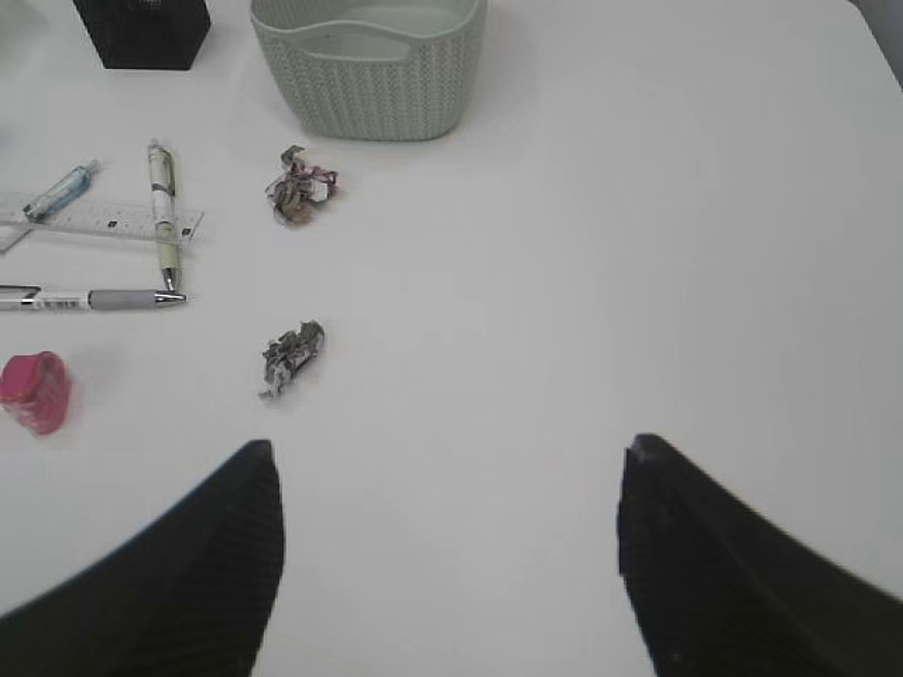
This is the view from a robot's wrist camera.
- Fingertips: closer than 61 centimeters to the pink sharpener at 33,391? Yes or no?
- yes
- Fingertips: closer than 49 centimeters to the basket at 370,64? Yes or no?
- yes
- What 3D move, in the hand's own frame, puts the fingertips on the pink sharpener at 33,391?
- left: 21.0 centimeters, then down: 11.3 centimeters, then forward: 21.7 centimeters
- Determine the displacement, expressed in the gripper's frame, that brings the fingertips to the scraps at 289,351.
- left: 8.4 centimeters, then down: 10.8 centimeters, then forward: 24.6 centimeters
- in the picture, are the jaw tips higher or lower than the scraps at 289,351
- lower
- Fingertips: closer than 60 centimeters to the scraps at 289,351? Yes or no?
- yes
